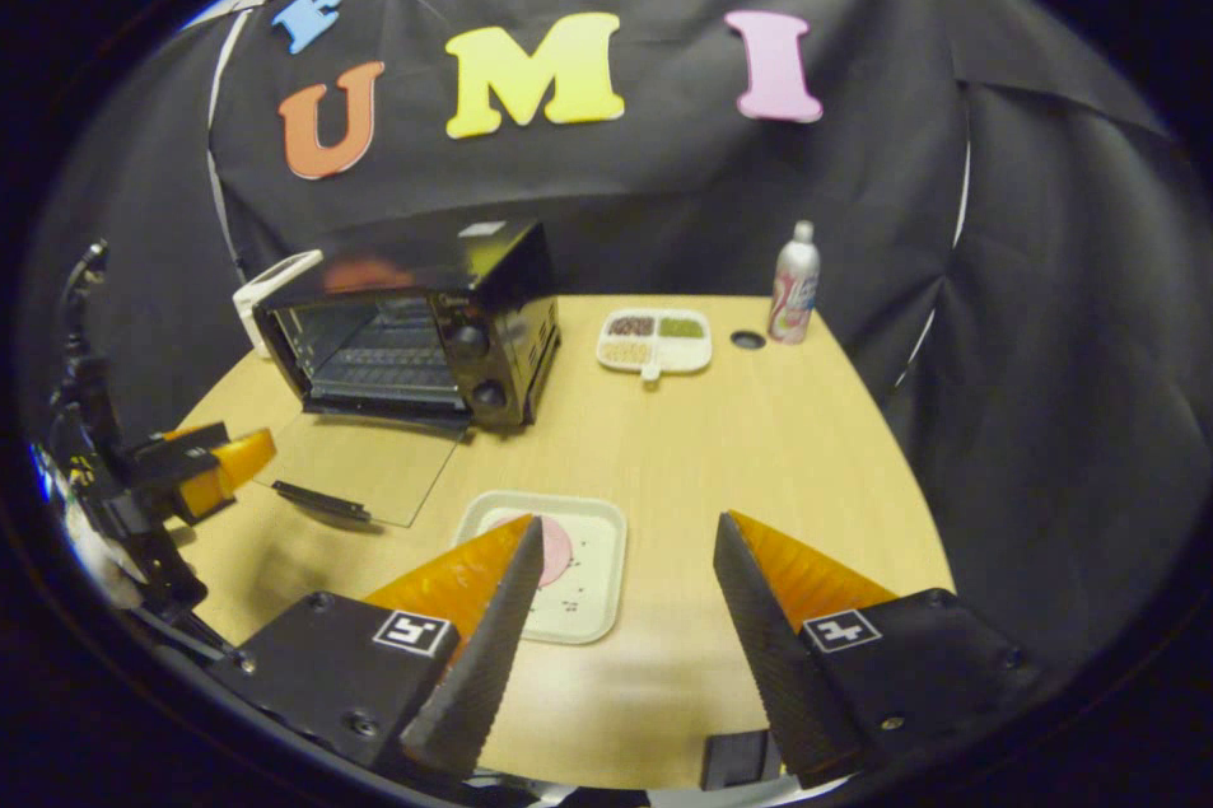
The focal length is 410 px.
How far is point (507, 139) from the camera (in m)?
0.61
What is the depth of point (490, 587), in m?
0.09
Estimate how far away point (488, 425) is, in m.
0.45
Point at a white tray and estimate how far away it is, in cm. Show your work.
Location: (679, 353)
Edge pixels: (597, 344), (710, 344)
Size in the image = 710 - 597 = 113 px
True size ≈ 15.6 cm
Depth = focal length · true size / size in the image = 410 · 15.6 / 113 = 56.6 cm
